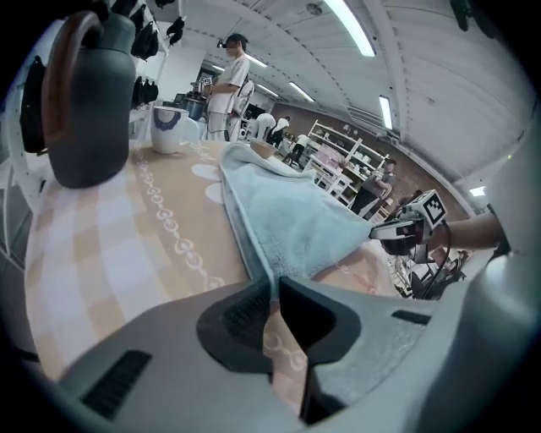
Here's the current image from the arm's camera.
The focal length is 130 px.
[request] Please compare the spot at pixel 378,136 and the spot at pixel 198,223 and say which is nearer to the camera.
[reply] the spot at pixel 198,223
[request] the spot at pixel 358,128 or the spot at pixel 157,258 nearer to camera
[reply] the spot at pixel 157,258
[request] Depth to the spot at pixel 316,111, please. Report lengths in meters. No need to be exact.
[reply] about 4.0 m
